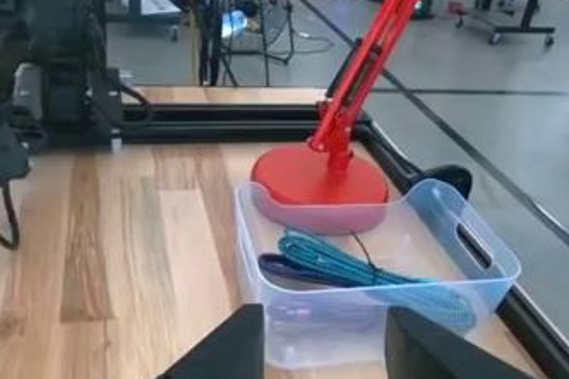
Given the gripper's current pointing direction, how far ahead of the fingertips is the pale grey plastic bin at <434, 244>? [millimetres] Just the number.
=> 366
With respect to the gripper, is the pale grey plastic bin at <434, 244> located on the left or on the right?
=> right
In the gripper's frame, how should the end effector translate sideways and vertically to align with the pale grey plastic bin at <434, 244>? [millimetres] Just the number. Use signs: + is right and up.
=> (132, -129)
